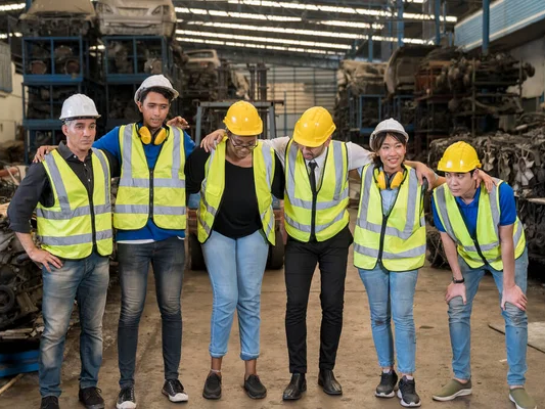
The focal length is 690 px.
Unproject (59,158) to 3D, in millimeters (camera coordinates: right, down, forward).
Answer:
(-1224, -262, 3945)

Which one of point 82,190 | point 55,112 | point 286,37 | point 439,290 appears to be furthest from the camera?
point 286,37

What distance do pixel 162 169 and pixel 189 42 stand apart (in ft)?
117

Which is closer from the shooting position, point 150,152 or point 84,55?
point 150,152

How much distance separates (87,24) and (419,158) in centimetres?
805

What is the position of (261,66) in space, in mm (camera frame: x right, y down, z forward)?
(-203, -2485, 12398)

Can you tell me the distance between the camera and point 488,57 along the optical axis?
13.4 metres

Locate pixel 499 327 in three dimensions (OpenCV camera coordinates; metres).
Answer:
(2.01, 1.09, 6.08)

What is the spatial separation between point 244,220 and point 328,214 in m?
0.52

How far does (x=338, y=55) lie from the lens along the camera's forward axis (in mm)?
39640

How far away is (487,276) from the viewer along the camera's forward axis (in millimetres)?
8815

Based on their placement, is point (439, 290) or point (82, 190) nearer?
point (82, 190)

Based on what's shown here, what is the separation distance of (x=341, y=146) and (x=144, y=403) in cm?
206

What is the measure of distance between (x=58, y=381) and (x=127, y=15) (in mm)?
10379

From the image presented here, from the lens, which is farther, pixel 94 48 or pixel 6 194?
pixel 94 48

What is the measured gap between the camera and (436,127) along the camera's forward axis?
15.2m

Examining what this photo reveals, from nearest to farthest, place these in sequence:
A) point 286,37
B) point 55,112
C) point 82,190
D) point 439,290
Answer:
point 82,190 → point 439,290 → point 55,112 → point 286,37

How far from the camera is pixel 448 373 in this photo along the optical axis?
4.95m

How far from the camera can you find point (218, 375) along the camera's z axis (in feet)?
14.7

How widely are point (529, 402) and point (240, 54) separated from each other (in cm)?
3774

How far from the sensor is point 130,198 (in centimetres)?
416

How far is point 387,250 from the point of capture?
4190 mm

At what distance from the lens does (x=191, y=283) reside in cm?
833
